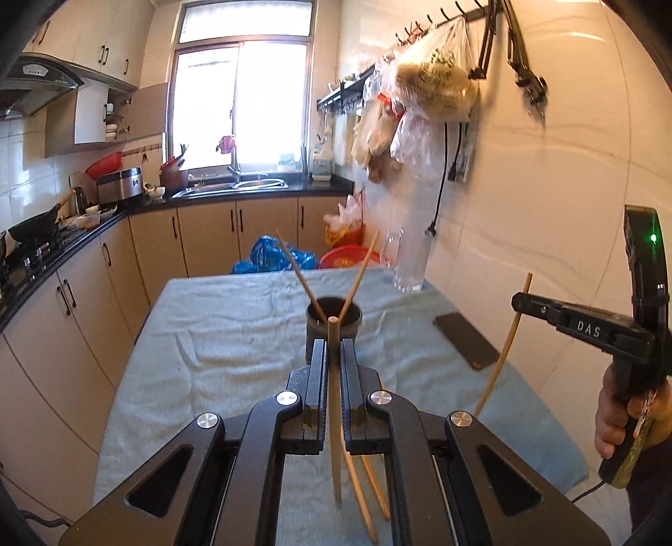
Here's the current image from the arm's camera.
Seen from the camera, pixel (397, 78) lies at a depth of 52.9 cm.
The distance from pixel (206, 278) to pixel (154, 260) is 111.8 cm.
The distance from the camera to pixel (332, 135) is 170.1 cm.
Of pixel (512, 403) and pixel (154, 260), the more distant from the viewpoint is pixel (154, 260).
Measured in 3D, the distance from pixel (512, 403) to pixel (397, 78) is 79.9 cm.
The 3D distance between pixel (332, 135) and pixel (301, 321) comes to 165.5 cm.
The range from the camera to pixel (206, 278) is 63.3 cm.
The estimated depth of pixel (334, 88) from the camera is 125.6 cm.
